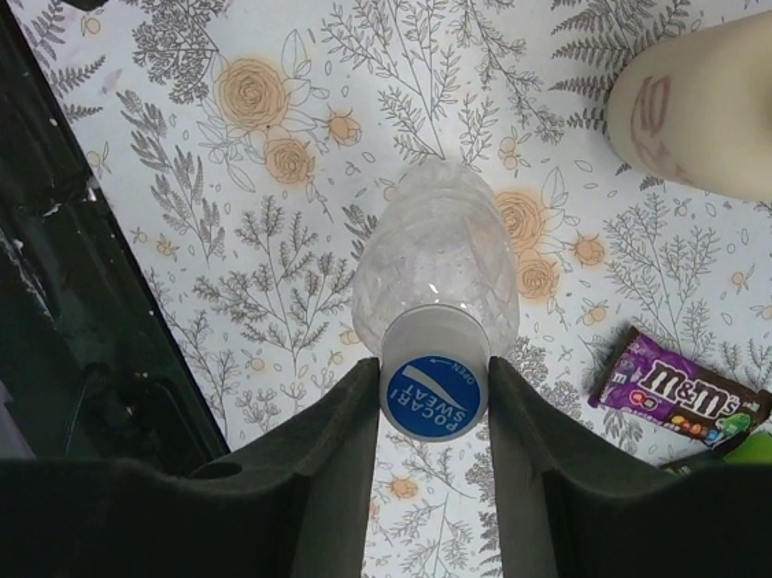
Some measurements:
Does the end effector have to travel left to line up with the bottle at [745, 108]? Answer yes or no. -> no
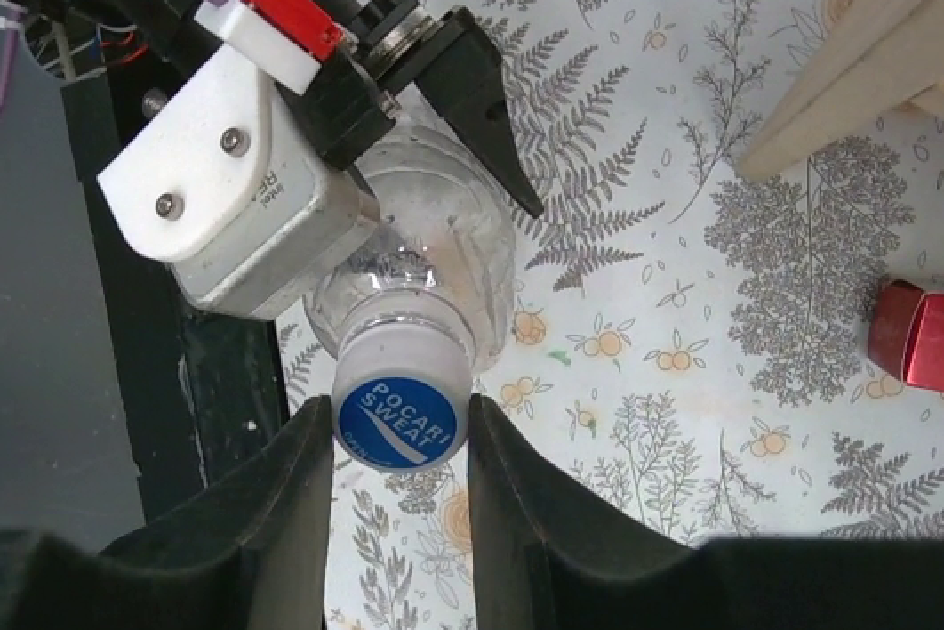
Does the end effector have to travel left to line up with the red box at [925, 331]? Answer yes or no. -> no
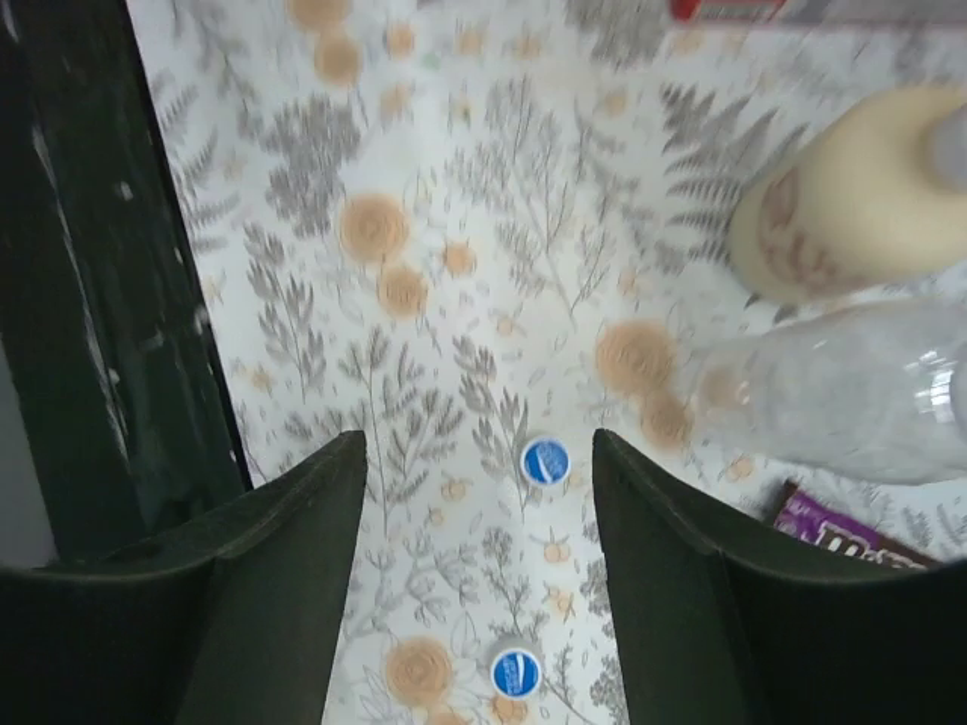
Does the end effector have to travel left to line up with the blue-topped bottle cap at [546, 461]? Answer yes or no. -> no
